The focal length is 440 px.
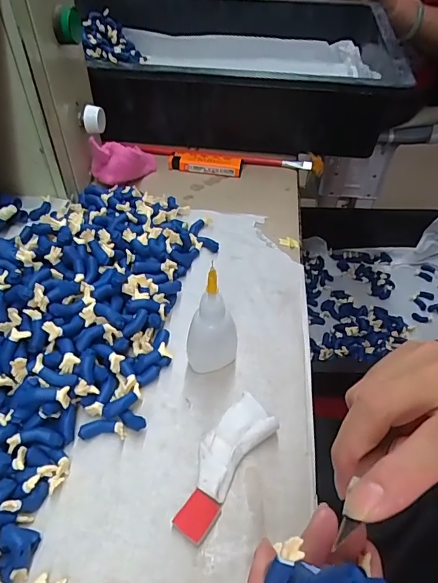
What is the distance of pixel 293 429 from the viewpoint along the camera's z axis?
277 millimetres

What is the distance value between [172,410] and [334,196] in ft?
3.416

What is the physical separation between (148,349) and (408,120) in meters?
0.980

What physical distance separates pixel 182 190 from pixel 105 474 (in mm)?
300

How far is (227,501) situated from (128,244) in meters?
0.204

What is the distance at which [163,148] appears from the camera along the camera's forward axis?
50.6 cm

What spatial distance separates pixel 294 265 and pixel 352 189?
891 millimetres

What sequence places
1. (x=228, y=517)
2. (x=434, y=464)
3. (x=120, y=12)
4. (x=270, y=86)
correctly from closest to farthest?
(x=434, y=464) → (x=228, y=517) → (x=270, y=86) → (x=120, y=12)

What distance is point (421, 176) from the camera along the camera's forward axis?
1172 mm

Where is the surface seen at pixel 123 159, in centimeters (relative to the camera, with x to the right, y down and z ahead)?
(-9.4, -13.0, 43.1)

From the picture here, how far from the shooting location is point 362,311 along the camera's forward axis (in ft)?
2.135

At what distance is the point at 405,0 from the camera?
0.752 m

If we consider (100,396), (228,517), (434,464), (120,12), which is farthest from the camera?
(120,12)

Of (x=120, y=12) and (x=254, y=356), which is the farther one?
(x=120, y=12)

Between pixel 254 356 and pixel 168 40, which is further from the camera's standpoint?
pixel 168 40

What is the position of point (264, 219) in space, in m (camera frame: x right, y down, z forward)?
(0.044, -0.070, 0.423)

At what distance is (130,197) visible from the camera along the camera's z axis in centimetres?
42.0

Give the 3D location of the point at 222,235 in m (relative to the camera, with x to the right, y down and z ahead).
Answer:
(0.003, -0.051, 0.404)

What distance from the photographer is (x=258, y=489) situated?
0.824 feet

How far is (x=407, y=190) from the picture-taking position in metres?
1.209

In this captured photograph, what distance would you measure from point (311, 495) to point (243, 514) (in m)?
0.041

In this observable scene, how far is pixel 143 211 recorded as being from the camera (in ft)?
1.215

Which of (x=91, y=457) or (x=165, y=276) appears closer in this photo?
(x=91, y=457)
